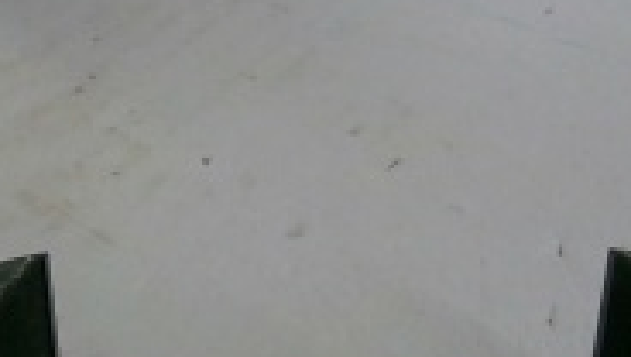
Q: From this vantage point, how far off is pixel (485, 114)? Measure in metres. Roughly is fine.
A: 0.20
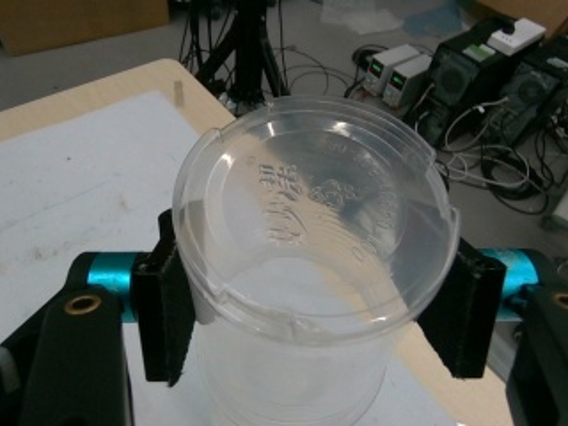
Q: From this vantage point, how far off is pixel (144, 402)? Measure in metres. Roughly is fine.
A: 0.30
